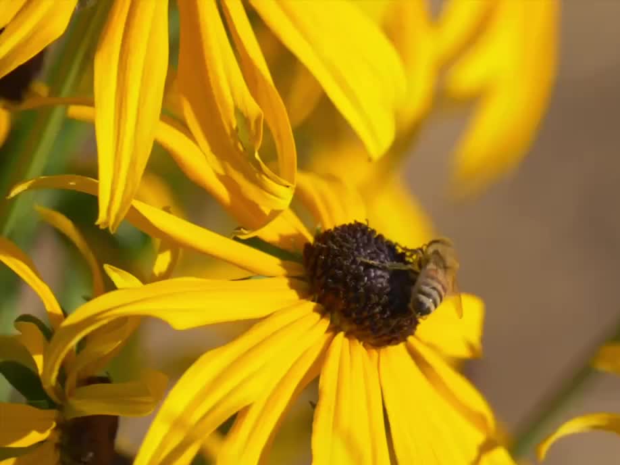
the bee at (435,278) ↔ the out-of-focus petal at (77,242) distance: 5.2 cm
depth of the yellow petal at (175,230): 19.0 cm
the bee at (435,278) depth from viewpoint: 21.0 cm
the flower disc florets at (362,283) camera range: 21.0 cm
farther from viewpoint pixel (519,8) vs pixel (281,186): pixel (519,8)
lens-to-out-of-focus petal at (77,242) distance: 19.3 cm
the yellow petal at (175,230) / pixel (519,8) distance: 9.3 cm
